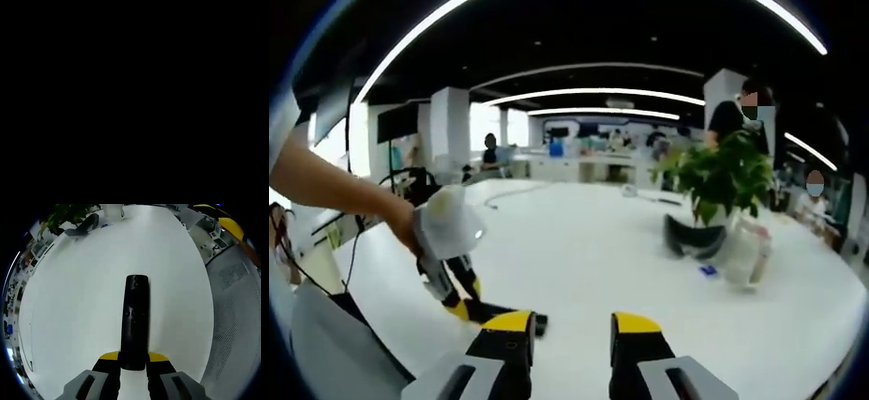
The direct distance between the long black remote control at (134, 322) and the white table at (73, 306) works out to 13.7 centimetres.
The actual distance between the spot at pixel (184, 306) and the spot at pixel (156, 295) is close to 5.8 centimetres.
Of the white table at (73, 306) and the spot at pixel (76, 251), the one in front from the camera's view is the white table at (73, 306).
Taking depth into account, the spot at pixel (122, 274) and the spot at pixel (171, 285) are 9.7 centimetres apart.
